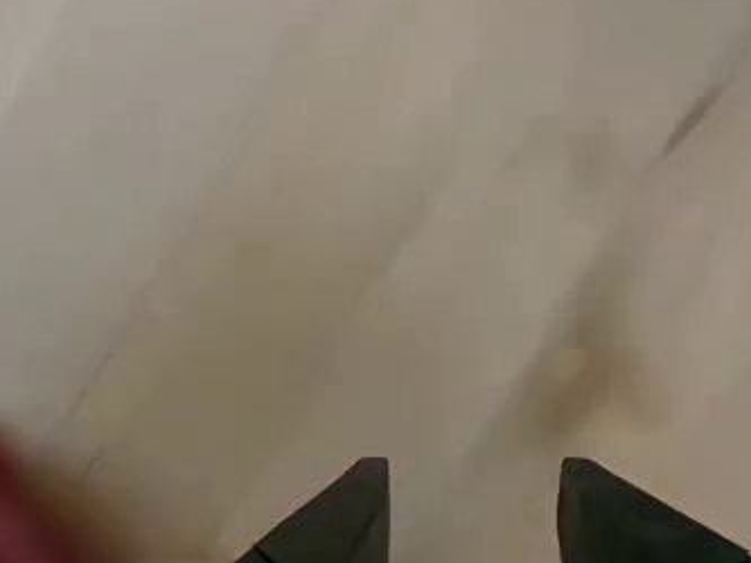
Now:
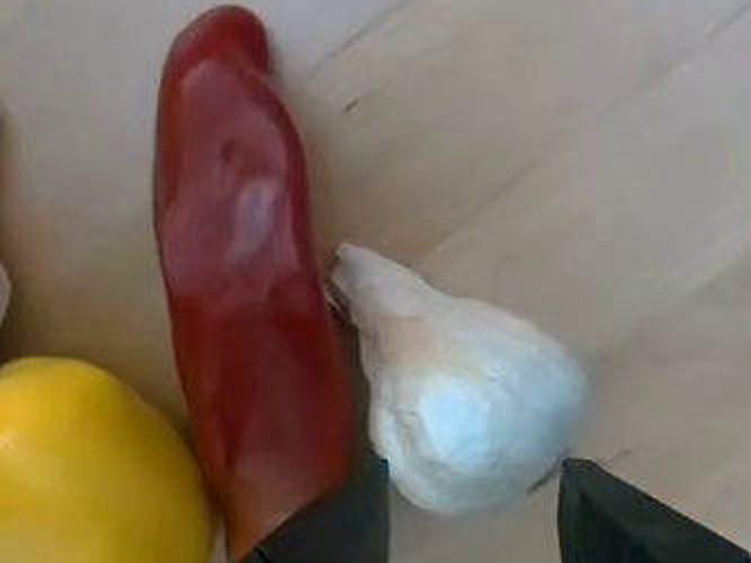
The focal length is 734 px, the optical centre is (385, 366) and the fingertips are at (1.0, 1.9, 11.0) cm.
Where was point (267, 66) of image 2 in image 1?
[4, 473]
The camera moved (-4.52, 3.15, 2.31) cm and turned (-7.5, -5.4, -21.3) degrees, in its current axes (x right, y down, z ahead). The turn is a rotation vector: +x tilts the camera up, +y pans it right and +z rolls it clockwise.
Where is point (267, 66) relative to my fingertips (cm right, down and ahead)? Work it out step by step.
Same point in image 1: (4, 473)
Lens distortion: small
Without the rotation = (4, 473) rotated by (7.5, 5.4, 21.3) degrees = (91, 249)
Parallax in y = 249 - 66 = 183 px
Pixels from centre = 249 - 366 = -117 px
Depth = (focal length · move down - pixels from centre · move ahead) / parallax = (734 · 3.15 - (-117) · 2.31) / 183 = (2312.1 - (-270.27)) / 183 = 2582.37 / 183 = 14.1 cm
Right of the camera = (x - centre x) · depth / focal length = (267 - 385) · 14.1 / 734 = -2.3 cm
Down from the camera = (y - centre y) · depth / focal length = (66 - 366) · 14.1 / 734 = -5.8 cm
From the fingertips = (right, down, depth) - fingertips = (-2.3, -5.8, 14.1) - (1.0, 1.9, 11.0) = (-3.3, -7.7, 3.1) cm
Between the fingers? no
